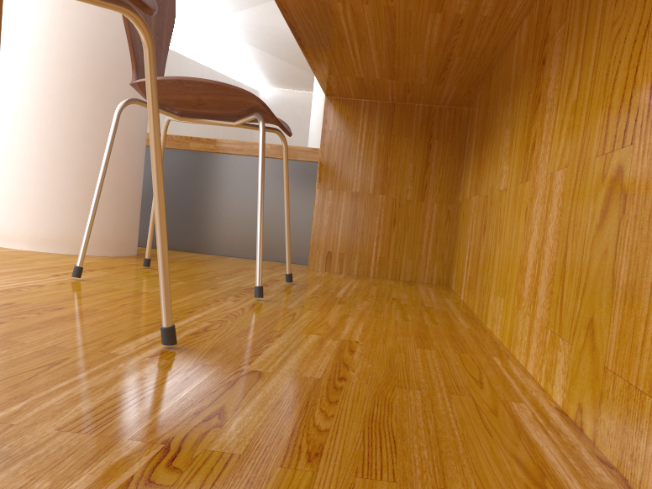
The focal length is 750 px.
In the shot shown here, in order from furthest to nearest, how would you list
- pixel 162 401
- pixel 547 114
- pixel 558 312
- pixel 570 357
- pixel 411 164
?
pixel 411 164 → pixel 547 114 → pixel 558 312 → pixel 570 357 → pixel 162 401

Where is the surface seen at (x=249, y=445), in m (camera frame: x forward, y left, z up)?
(0.52, 0.05, -0.14)

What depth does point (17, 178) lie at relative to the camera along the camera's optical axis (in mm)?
2024

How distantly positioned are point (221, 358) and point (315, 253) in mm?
1558

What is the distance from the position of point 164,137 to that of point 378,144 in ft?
2.60

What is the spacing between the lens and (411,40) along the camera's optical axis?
157 cm

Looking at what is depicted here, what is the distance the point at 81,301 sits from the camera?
45.7 inches

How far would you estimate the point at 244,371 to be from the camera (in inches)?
30.2

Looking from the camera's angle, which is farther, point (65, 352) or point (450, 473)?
point (65, 352)

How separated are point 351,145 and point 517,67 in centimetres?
103

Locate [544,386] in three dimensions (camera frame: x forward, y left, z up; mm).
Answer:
(836, -247, -160)

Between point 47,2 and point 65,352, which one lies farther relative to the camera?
point 47,2

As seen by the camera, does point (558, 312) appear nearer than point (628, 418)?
No

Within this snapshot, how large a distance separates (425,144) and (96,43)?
1.01 metres

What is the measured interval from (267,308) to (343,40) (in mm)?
655

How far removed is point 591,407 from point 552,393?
6.1 inches

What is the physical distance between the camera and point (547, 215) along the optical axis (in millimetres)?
934

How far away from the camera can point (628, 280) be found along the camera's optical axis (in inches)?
23.1

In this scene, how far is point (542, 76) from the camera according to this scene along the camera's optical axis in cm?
109

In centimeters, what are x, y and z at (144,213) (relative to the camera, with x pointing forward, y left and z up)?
(268, 65, 11)

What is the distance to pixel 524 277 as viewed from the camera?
1041 mm

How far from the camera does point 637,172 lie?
597 mm

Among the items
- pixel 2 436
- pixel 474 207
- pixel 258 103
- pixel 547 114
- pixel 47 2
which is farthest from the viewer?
pixel 47 2
